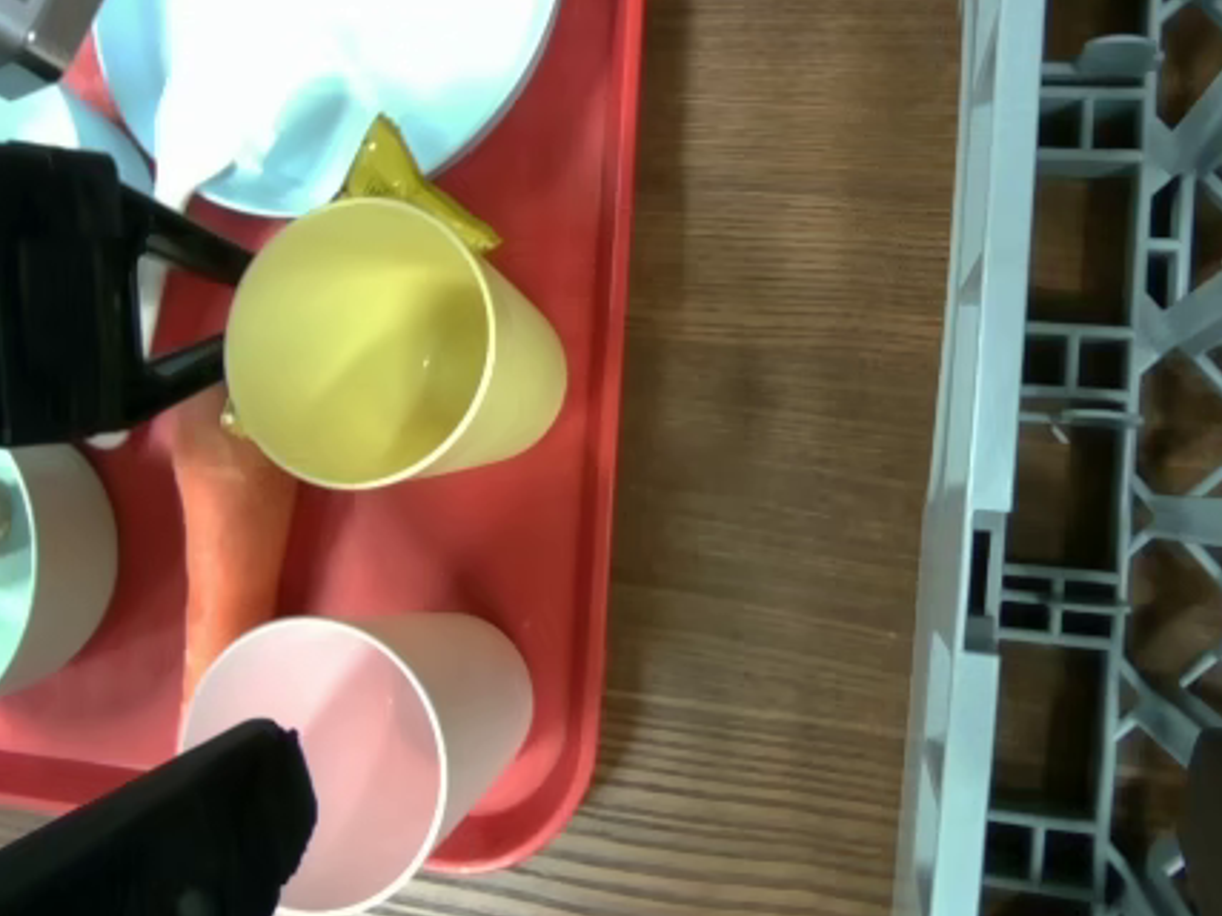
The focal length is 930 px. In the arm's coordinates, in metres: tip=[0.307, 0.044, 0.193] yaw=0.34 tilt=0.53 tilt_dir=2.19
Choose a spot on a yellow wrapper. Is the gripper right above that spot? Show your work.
Yellow wrapper: pixel (384, 173)
Spot straight below the gripper: (841, 587)
Offset right in the picture ~ -0.143 m
Offset up in the picture ~ 0.131 m
Picture right, in the arm's axes = (cos(yaw), sin(yaw)) = (cos(0.34), sin(0.34)) = (0.943, 0.333)
Picture up, in the arm's axes = (-sin(yaw), cos(yaw)) = (-0.333, 0.943)
Move = offset right * picture right + offset up * picture up = -0.143 * (0.943, 0.333) + 0.131 * (-0.333, 0.943) = (-0.178, 0.076) m
Target = tip + move = (0.307, 0.044) + (-0.178, 0.076) = (0.129, 0.120) m
Length of the move = sqrt((-0.178)**2 + 0.076**2) = 0.194 m
Lined up (within 0.02 m)? 0.194 >= 0.02, so no
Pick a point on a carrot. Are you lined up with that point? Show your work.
Carrot: pixel (238, 490)
Spot straight below the gripper: (841, 587)
Offset right in the picture ~ -0.192 m
Offset up in the picture ~ 0.030 m
Picture right, in the arm's axes = (cos(yaw), sin(yaw)) = (cos(0.34), sin(0.34)) = (0.943, 0.333)
Picture up, in the arm's axes = (-sin(yaw), cos(yaw)) = (-0.333, 0.943)
Move = offset right * picture right + offset up * picture up = -0.192 * (0.943, 0.333) + 0.030 * (-0.333, 0.943) = (-0.191, -0.036) m
Target = tip + move = (0.307, 0.044) + (-0.191, -0.036) = (0.116, 0.008) m
Length of the move = sqrt((-0.191)**2 + (-0.036)**2) = 0.194 m
Lined up (within 0.02 m)? 0.194 >= 0.02, so no
